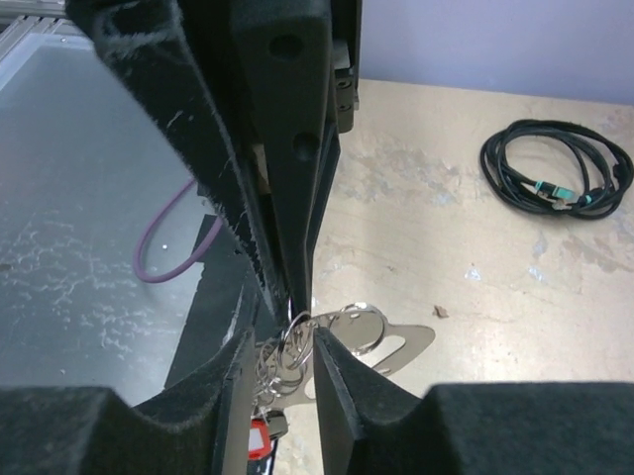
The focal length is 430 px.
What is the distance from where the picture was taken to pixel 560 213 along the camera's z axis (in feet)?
1.723

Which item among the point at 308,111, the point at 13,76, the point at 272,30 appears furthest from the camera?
the point at 13,76

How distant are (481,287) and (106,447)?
48.2 centimetres

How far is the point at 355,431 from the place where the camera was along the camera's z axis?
0.201ft

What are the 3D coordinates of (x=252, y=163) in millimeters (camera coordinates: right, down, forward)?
(-21, -23, 135)

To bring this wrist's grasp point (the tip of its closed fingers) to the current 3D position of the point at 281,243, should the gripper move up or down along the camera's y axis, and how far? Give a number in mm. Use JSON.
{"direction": "up", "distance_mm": 26}

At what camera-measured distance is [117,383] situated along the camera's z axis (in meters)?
0.389

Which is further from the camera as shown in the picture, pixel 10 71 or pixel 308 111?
pixel 10 71

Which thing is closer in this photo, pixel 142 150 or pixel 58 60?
pixel 142 150

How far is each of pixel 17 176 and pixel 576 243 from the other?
694 mm

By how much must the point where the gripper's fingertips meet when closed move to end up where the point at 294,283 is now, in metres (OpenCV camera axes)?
(0.003, -0.011, 0.009)

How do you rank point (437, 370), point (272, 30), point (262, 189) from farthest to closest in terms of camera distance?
1. point (437, 370)
2. point (262, 189)
3. point (272, 30)

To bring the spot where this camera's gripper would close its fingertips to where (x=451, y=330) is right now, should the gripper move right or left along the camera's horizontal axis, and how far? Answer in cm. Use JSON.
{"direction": "right", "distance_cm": 14.7}

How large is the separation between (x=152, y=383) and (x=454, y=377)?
28.6 cm

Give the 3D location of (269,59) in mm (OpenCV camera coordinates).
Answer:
(-11, -41, 99)

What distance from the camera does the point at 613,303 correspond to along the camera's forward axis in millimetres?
470

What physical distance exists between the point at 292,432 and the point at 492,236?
318mm

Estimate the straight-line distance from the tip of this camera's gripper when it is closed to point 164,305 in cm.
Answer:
32.9

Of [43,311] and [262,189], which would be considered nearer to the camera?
[262,189]

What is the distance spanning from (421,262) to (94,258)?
0.367 meters

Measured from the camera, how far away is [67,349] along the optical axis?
0.405 m

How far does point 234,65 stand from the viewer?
110 mm

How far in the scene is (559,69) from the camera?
668 mm

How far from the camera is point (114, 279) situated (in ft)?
1.485

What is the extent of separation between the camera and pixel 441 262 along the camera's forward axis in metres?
0.491

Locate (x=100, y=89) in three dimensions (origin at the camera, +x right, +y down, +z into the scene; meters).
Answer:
(-0.333, -0.228, 0.641)

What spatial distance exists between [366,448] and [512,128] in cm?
63.3
